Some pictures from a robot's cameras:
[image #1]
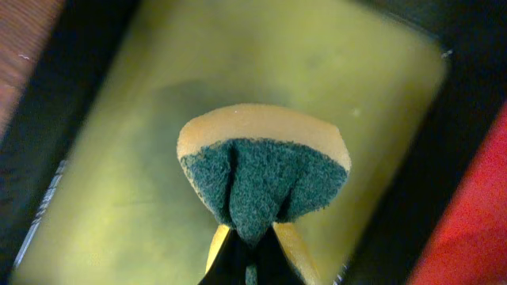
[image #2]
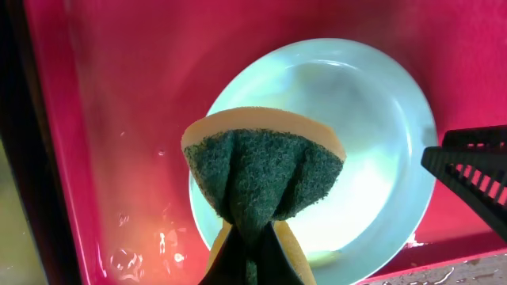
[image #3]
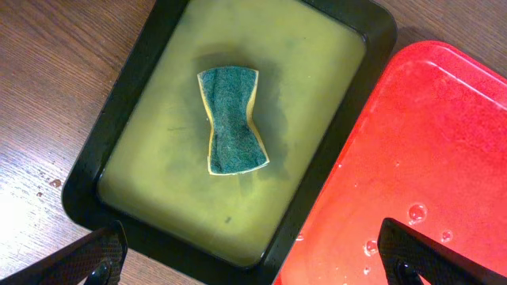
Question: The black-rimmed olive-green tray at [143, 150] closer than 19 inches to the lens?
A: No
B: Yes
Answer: B

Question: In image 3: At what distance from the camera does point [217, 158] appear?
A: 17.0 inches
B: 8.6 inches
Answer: B

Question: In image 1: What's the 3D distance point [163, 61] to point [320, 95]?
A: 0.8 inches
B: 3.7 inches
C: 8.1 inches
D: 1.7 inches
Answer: B

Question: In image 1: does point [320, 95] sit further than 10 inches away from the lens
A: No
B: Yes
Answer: A

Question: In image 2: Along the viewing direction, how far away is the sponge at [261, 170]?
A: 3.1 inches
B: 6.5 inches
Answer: A

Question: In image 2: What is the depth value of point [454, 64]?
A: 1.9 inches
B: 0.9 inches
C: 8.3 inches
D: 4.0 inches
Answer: C

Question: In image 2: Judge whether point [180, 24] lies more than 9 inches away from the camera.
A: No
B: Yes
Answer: A

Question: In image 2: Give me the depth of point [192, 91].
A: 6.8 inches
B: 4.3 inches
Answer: A

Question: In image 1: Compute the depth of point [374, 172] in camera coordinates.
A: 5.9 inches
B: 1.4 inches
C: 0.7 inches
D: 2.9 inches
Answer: A

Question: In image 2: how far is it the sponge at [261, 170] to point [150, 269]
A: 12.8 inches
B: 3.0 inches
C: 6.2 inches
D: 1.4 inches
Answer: C

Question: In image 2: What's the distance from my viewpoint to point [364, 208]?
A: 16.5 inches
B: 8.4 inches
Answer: B

